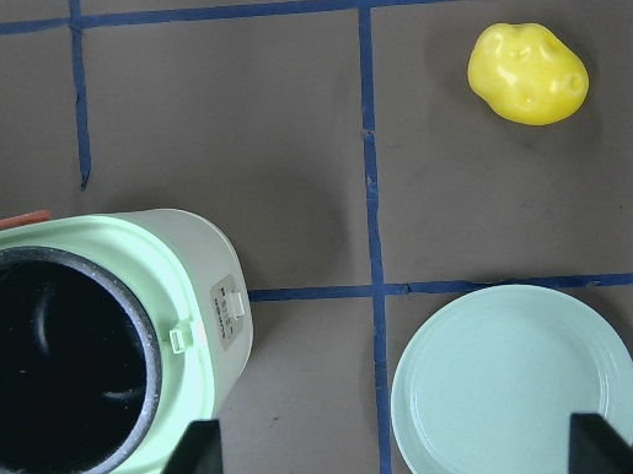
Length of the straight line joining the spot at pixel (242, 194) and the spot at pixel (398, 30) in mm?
Approx. 189 millimeters.
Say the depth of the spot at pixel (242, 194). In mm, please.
Approx. 488 millimeters.
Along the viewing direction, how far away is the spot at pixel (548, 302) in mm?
Approx. 450 millimeters.
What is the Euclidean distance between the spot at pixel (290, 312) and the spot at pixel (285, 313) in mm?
Approx. 4 millimeters.
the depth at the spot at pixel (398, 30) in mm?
Approx. 459 millimeters.
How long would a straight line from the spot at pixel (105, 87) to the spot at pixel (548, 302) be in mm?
Approx. 411 millimeters.
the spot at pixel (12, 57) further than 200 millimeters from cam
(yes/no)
Yes.
